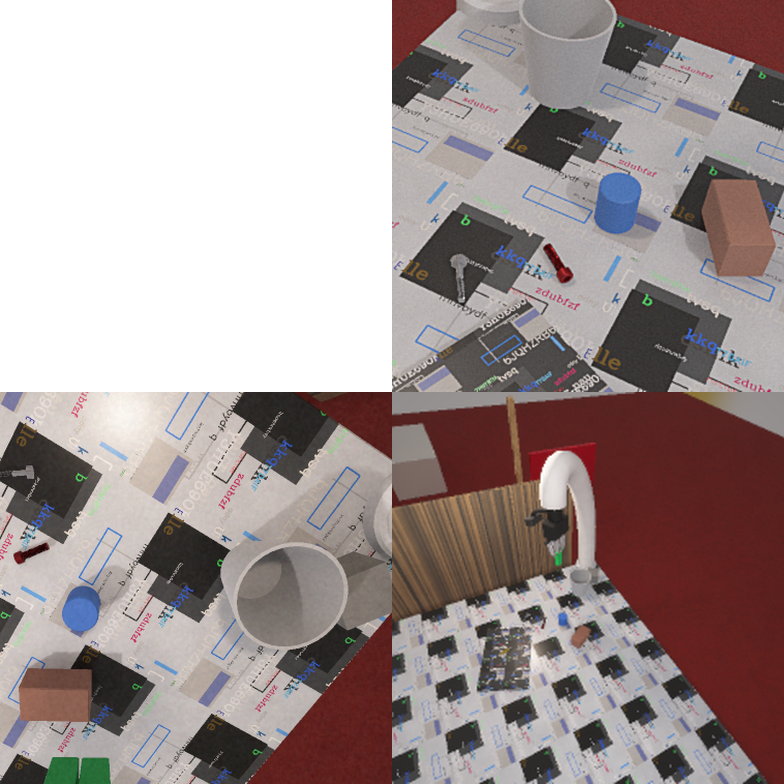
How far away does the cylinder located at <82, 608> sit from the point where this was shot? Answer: Around 343 mm.
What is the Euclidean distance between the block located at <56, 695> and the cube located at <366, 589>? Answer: Around 302 mm.
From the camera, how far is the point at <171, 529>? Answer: Around 380 mm.
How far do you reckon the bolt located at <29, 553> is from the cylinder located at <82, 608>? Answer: Around 77 mm.
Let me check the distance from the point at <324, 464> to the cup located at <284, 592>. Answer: Around 123 mm.
